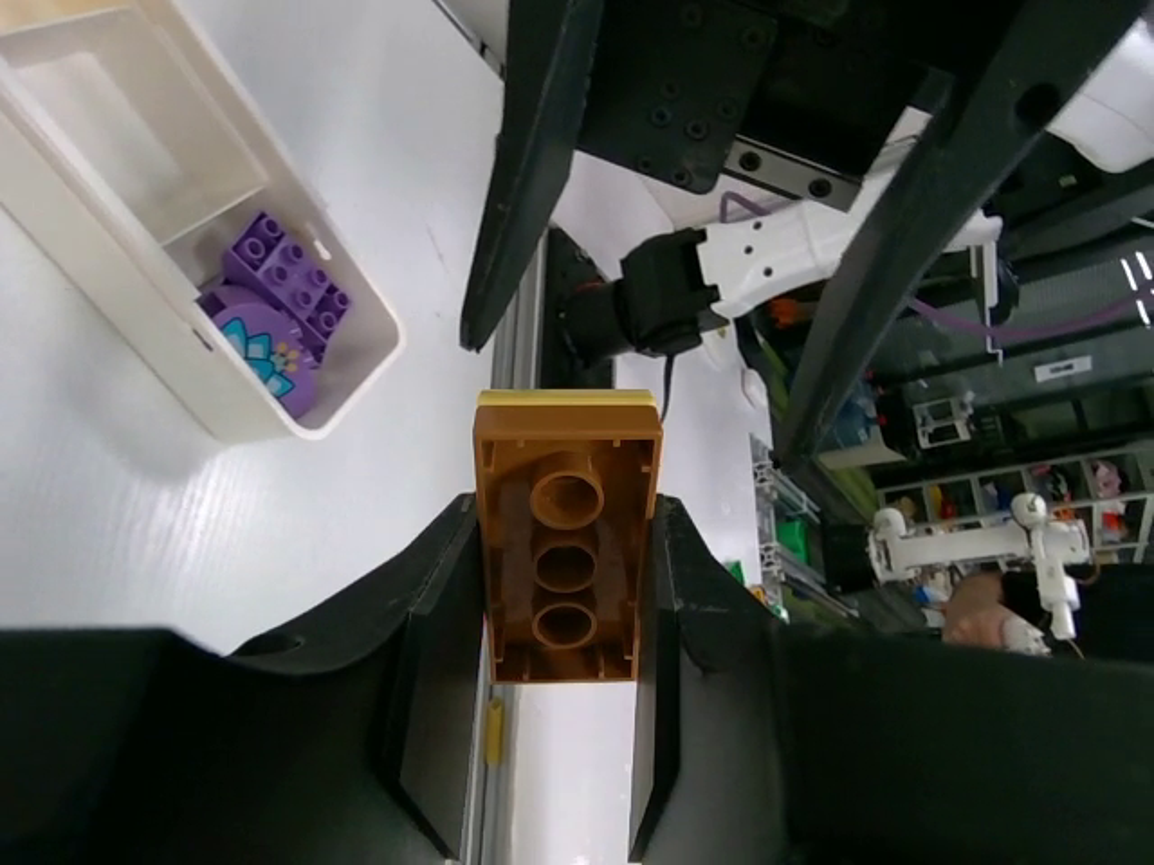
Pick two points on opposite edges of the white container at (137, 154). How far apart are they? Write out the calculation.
Physical span ≈ 10.8 cm
Edges: (81, 287), (267, 128)
Span in pixels = √((267 − 81)² + (287 − 128)²) = 245 px
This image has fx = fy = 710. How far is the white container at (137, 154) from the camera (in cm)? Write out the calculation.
Depth = focal length × physical span / span in pixels = 710 × 10.8 / 245 = 31.3 cm
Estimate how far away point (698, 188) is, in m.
0.19
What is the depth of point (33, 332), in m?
0.28
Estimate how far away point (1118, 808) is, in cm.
3.3
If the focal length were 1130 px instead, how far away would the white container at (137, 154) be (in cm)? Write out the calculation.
Depth = focal length × physical span / span in pixels = 1130 × 10.8 / 245 = 49.8 cm
